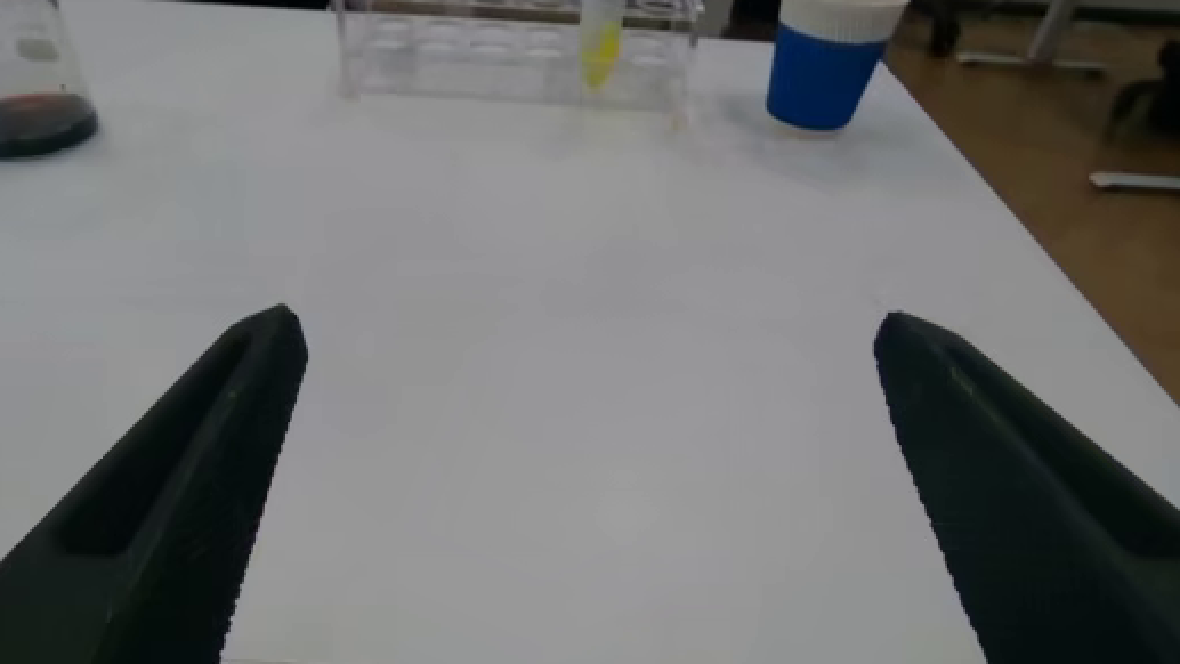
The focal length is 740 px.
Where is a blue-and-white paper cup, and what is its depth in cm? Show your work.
Pixel: (843, 5)
Edge pixels: (777, 43), (879, 56)
Apparent size = √((879 - 777)² + (56 - 43)²) = 103 px
Real size ≈ 6.3 cm
Distance from the camera = focal length × real size / apparent size = 740 × 6.3 / 103 = 45.3 cm
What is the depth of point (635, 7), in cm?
52.0
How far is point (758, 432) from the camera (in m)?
0.304
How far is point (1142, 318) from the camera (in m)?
1.618
